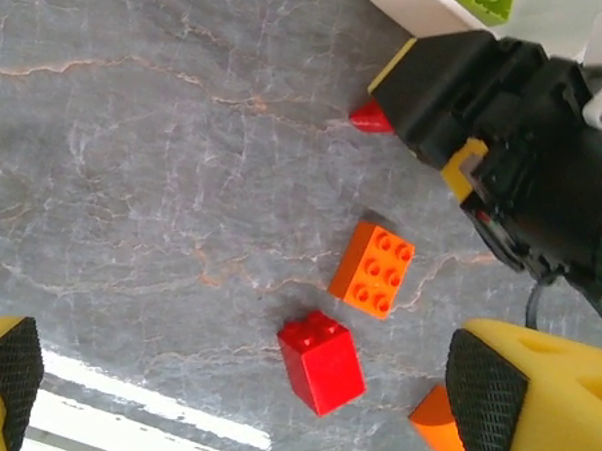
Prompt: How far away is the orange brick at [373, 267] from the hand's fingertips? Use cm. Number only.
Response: 22.6

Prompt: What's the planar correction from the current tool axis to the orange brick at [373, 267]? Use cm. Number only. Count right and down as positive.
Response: 7.4, 12.2

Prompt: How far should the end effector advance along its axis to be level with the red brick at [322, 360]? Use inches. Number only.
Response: 5.3

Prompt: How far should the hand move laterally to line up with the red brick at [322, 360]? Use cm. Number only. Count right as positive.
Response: 4.2

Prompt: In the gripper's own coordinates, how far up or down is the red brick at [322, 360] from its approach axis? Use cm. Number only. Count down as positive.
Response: 15.2

